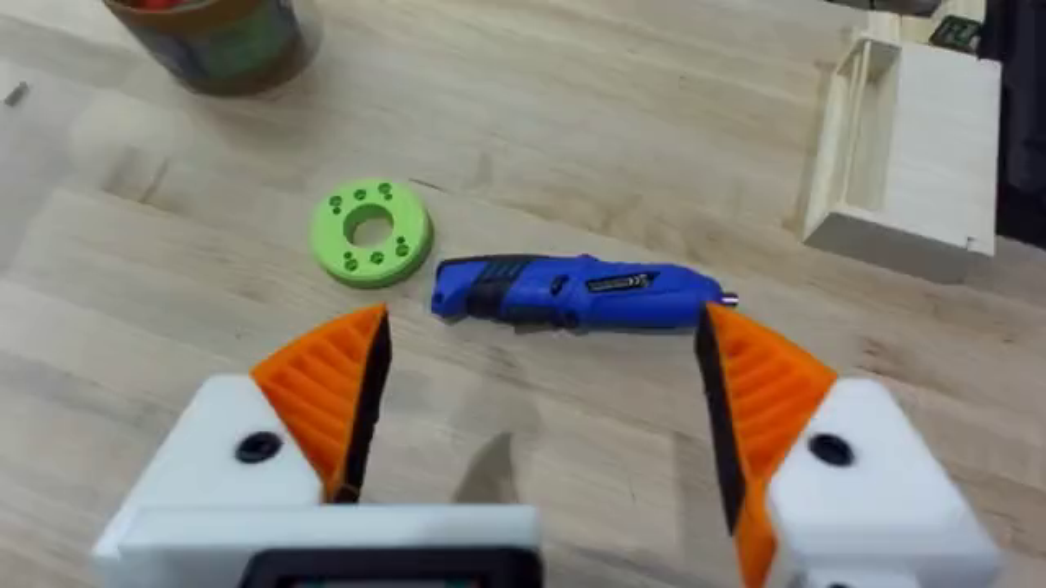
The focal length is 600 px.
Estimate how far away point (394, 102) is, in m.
0.53
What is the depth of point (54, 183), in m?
0.49
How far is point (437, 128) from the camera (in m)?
0.52
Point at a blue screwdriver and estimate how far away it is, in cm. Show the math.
Location: (571, 294)
Edges: (584, 255), (584, 332)
Apparent size = 332 - 255 = 77 px
Real size ≈ 5.4 cm
Depth = focal length × real size / apparent size = 600 × 5.4 / 77 = 42.1 cm
